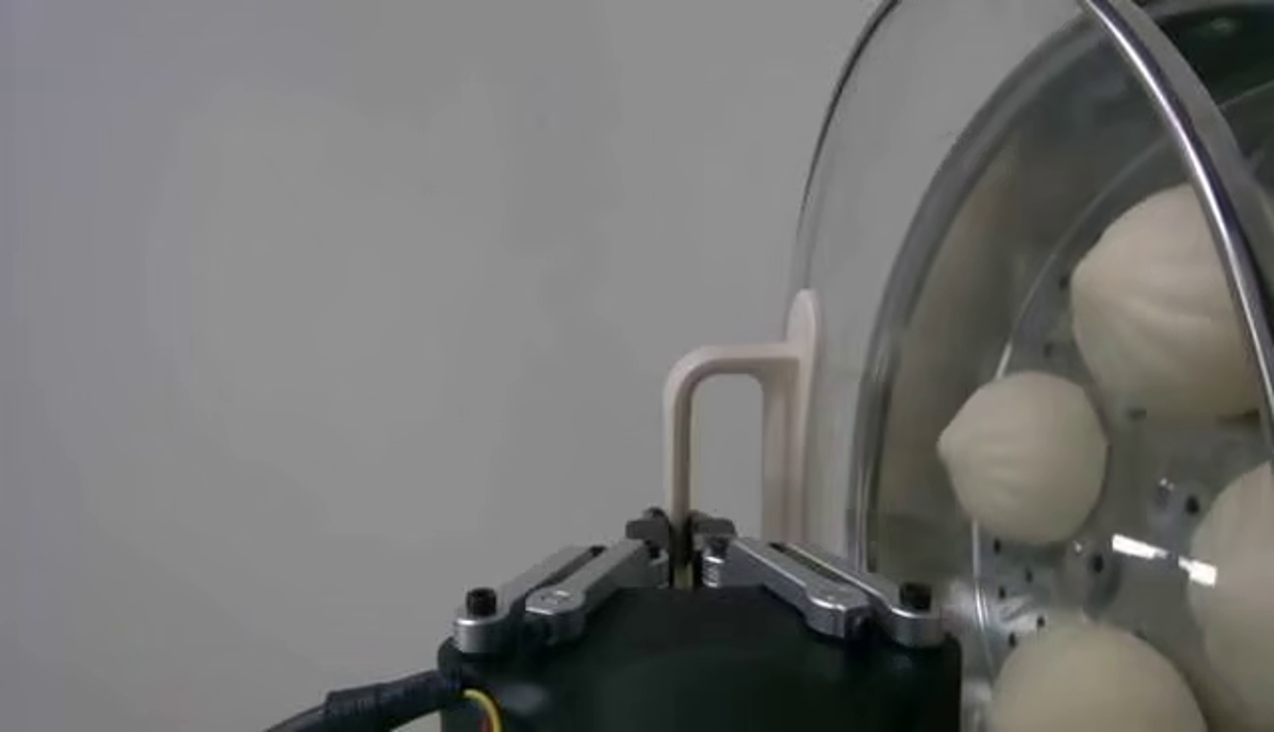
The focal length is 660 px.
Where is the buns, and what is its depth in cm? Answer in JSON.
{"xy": [1024, 456], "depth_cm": 26.6}
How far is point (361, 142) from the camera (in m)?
0.558
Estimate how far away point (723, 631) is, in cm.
15.4
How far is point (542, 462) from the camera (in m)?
0.574
